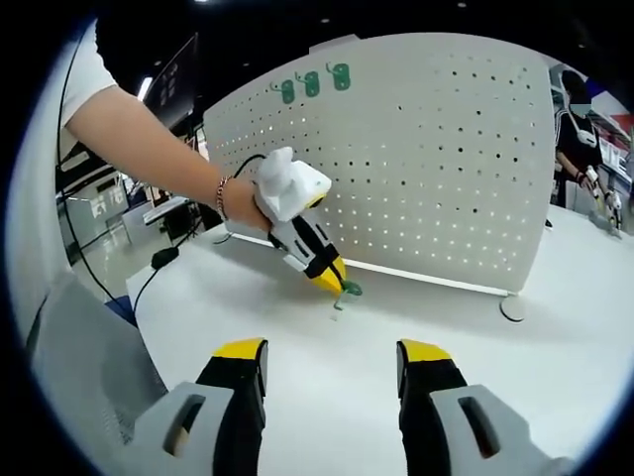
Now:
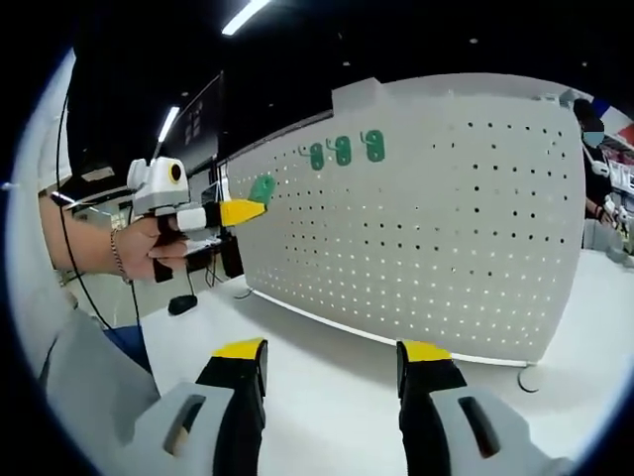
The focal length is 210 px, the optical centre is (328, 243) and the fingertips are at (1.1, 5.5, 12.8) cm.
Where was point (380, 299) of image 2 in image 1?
[353, 235]
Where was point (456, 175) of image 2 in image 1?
[420, 113]
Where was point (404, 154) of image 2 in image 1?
[369, 87]
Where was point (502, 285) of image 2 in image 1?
[471, 220]
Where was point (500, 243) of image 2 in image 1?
[466, 179]
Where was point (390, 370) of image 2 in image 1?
[376, 295]
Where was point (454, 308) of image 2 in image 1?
[425, 242]
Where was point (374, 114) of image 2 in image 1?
[343, 50]
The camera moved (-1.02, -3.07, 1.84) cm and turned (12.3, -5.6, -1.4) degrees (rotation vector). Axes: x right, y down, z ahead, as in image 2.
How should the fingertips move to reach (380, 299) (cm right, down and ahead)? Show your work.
Match in image 1: (353, 235)
Lens distortion: too large to triangulate
Estimated depth ≈ 31.7 cm
Right of the camera ≈ 8.2 cm
Down from the camera ≈ 8.9 cm
Offset = (right, down, depth) - fingertips = (8.2, 8.9, 31.7) - (1.1, 5.5, 12.8) = (7.1, 3.4, 18.9) cm
Between the fingers? no
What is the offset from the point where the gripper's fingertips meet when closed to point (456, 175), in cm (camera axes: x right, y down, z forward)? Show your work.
Match in image 1: (420, 113)
Lens distortion: too large to triangulate
Estimated depth ≈ 20.6 cm
Right of the camera ≈ 15.1 cm
Down from the camera ≈ -8.2 cm
Offset = (right, down, depth) - fingertips = (15.1, -8.2, 20.6) - (1.1, 5.5, 12.8) = (14.0, -13.7, 7.8) cm
Between the fingers? no
